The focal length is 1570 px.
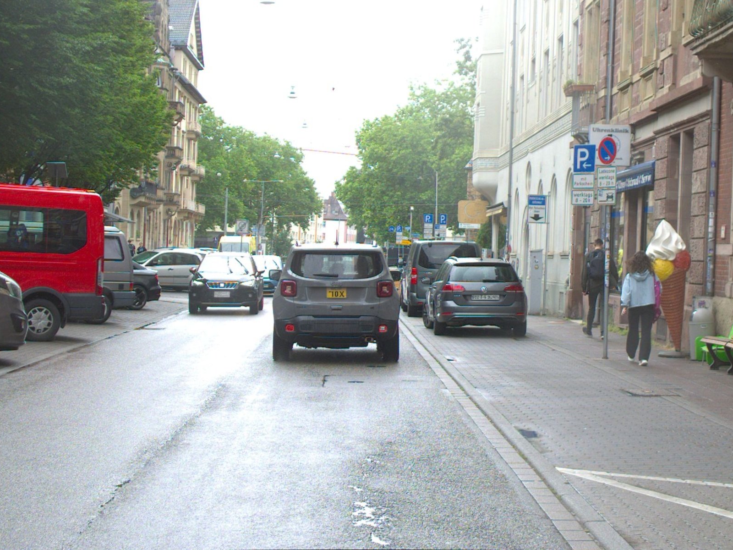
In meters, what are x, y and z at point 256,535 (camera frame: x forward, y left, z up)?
(8.46, 0.59, -1.39)

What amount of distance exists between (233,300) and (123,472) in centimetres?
2786

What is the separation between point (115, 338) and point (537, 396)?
11497 millimetres

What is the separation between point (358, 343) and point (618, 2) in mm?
15558

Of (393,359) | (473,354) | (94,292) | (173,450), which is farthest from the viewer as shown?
(94,292)

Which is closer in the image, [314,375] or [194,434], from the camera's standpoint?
[194,434]

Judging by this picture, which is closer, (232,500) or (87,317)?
(232,500)

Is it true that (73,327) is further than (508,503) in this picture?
Yes

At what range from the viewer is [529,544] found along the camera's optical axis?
8250mm

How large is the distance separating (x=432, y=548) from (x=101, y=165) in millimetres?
47223

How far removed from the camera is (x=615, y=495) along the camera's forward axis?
9977 millimetres

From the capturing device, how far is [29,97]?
31.6 m

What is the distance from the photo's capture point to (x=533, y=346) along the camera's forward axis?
2583 centimetres

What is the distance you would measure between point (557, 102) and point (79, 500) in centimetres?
3755

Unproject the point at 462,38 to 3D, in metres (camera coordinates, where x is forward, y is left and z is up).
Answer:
(75.47, -4.60, 11.29)

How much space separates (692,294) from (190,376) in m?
8.38

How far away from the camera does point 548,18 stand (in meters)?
48.4

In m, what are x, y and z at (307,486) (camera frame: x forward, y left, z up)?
(10.21, 0.38, -1.37)

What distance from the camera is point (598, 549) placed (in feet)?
26.9

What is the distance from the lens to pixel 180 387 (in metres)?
17.4

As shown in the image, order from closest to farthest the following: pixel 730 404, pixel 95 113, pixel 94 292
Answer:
pixel 730 404
pixel 94 292
pixel 95 113

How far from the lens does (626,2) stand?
33.6 meters

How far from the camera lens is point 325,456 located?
11.6 metres
